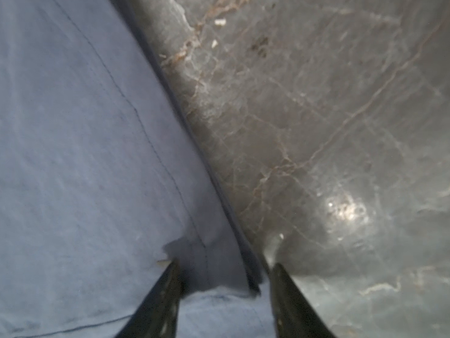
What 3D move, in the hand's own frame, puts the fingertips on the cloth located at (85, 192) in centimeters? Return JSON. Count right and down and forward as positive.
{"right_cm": -6.4, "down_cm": -3.0, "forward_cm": 1.7}
